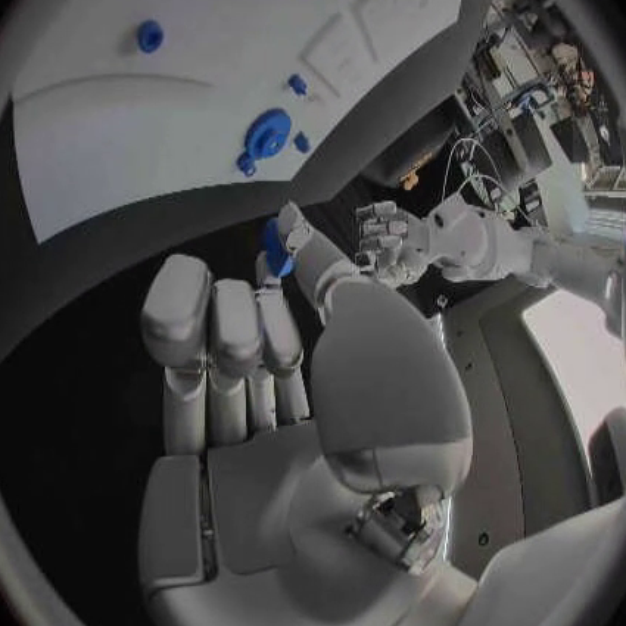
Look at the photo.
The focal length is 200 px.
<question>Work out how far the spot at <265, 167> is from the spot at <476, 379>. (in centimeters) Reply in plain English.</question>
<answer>The Euclidean distance from the spot at <265, 167> to the spot at <476, 379> measures 261.4 centimeters.</answer>
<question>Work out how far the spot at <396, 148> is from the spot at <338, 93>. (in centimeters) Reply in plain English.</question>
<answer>The Euclidean distance from the spot at <396, 148> to the spot at <338, 93> measures 110.6 centimeters.</answer>
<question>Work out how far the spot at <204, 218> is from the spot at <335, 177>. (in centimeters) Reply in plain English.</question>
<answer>The Euclidean distance from the spot at <204, 218> to the spot at <335, 177> measures 41.9 centimeters.</answer>
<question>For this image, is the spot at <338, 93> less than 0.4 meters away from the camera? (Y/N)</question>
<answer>Y</answer>
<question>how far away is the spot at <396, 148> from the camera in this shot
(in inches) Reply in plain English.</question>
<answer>The depth of the spot at <396, 148> is 39.3 inches.</answer>
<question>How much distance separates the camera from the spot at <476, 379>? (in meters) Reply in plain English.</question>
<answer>The camera sees the spot at <476, 379> at a depth of 1.800 meters.</answer>
